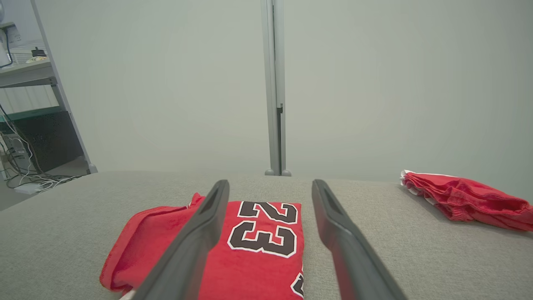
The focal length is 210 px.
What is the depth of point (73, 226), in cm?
34.0
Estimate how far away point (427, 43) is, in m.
0.574
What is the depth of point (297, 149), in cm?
80.4
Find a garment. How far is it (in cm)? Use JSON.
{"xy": [467, 200], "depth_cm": 28.2}
